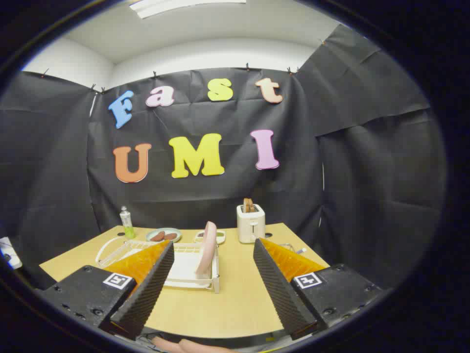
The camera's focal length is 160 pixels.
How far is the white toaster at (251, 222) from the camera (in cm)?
72.6
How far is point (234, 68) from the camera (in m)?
0.996
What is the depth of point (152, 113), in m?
1.016
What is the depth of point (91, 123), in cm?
94.3
